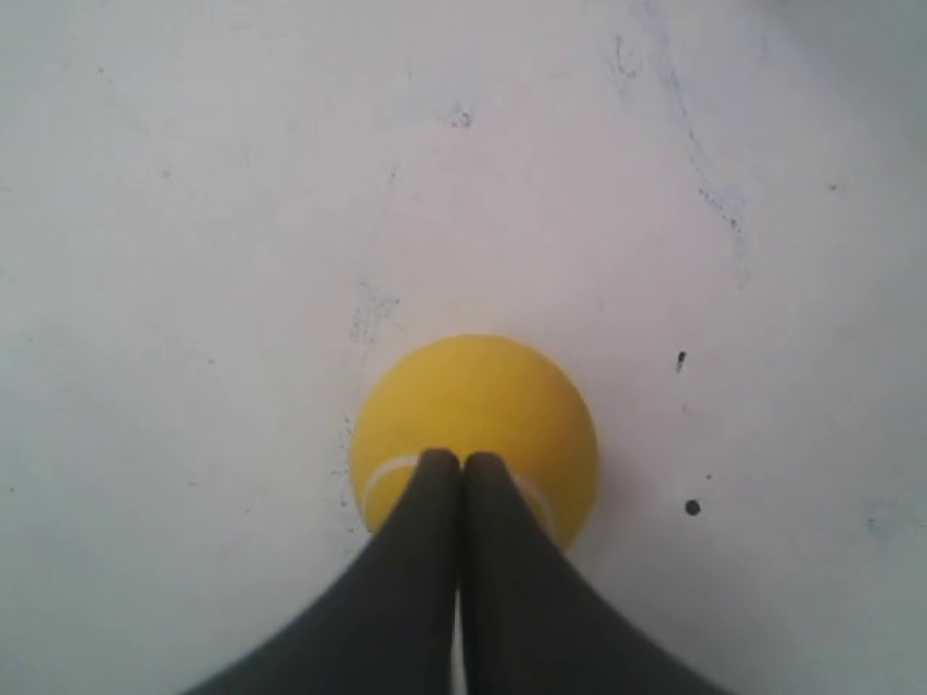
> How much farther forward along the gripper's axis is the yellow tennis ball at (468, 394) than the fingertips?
3.5cm.
